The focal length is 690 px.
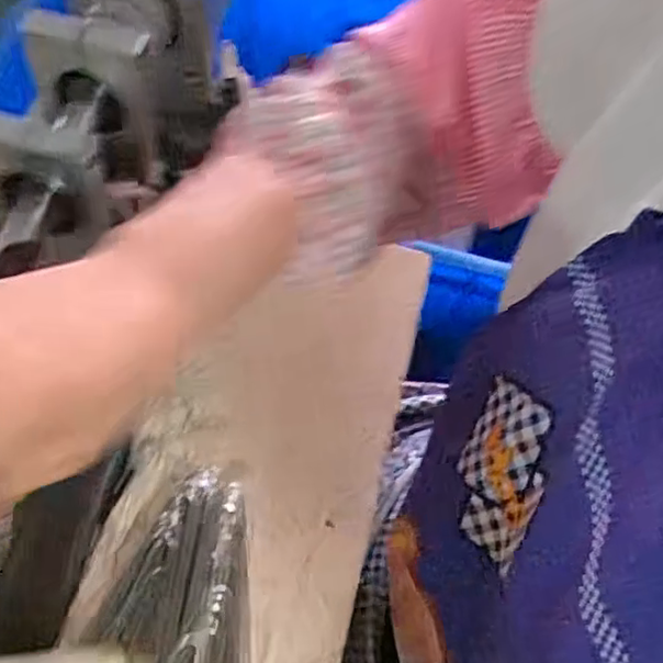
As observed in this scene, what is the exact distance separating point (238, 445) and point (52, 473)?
0.715 feet

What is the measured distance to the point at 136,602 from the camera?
361 mm

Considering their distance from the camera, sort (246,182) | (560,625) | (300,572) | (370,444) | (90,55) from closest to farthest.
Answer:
(560,625), (246,182), (90,55), (300,572), (370,444)

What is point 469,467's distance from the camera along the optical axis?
292 mm

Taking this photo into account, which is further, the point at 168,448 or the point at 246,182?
the point at 168,448

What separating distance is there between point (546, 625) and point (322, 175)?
0.195m

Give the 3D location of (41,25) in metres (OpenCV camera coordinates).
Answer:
(-0.144, -0.147, 0.351)

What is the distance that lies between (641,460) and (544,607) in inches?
2.32

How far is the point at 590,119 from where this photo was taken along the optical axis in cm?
28.4

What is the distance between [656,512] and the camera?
0.673ft

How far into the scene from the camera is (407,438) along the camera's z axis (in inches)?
19.73

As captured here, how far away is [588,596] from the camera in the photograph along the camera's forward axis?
8.36 inches

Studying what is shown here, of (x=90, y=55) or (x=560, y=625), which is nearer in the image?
(x=560, y=625)

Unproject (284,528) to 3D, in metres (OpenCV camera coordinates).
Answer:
(-0.029, 0.122, 0.411)

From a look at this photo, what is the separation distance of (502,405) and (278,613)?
0.618ft

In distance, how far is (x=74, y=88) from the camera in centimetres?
36.9

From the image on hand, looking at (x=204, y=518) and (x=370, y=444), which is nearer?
(x=204, y=518)

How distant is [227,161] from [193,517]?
0.209 m

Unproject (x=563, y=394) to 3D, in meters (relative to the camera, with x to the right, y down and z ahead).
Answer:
(0.079, 0.024, 0.257)

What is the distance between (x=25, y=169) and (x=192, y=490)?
0.202 meters

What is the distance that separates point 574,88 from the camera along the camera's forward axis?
284mm

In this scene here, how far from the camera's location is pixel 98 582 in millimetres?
380

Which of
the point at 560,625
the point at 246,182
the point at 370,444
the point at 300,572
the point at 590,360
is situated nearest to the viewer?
the point at 560,625
